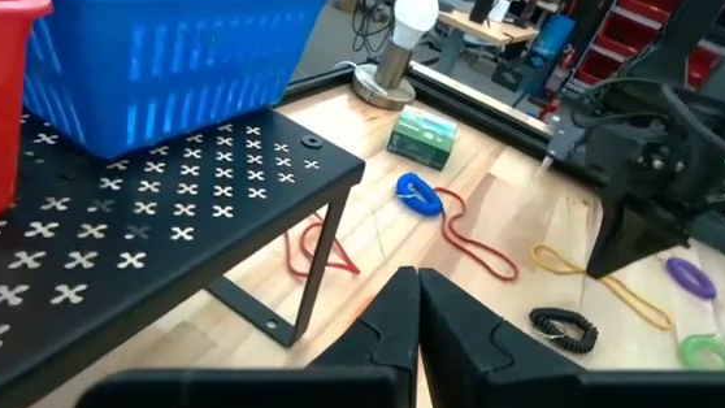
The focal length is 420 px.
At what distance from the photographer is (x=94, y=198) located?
0.128 m

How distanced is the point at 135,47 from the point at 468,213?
36.9cm

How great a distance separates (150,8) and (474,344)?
0.115 m

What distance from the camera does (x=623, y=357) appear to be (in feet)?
1.070

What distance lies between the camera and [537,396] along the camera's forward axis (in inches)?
1.61

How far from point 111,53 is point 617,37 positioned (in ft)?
14.117

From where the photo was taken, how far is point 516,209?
0.472 metres

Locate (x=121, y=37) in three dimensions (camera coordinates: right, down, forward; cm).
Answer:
(-6.2, -4.3, 11.2)

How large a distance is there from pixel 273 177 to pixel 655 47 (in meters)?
0.545

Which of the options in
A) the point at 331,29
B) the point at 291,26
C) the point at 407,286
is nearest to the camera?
the point at 407,286

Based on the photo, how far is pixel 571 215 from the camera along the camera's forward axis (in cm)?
49.8

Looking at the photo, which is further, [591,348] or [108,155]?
[591,348]

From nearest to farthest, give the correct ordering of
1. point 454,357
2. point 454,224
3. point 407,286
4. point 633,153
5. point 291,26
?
point 454,357
point 407,286
point 291,26
point 633,153
point 454,224

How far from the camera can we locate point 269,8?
0.496 ft

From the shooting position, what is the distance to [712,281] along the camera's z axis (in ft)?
1.527

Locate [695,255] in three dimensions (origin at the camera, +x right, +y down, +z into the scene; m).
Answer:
(0.419, 0.064, 0.504)

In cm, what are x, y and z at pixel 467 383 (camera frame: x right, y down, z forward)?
(1.6, 2.8, 6.3)

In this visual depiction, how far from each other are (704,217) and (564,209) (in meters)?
0.225

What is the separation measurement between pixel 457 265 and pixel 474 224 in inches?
3.00

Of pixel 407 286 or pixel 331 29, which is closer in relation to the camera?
pixel 407 286

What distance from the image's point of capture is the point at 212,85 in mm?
157

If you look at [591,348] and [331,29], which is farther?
[331,29]

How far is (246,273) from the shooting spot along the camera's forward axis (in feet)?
0.975
